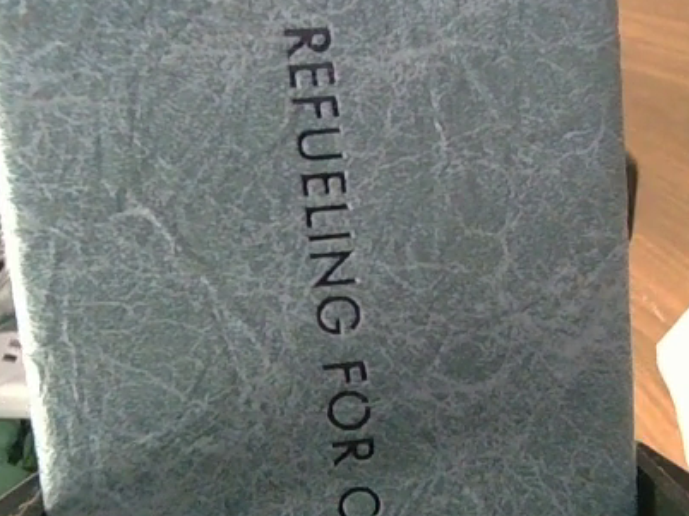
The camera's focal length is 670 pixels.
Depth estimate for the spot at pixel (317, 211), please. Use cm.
7 cm
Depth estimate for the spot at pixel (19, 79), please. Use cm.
7 cm
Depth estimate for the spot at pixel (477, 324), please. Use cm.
7 cm
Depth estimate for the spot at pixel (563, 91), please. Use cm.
7 cm
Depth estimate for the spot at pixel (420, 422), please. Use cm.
7 cm
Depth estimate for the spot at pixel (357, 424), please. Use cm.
7 cm
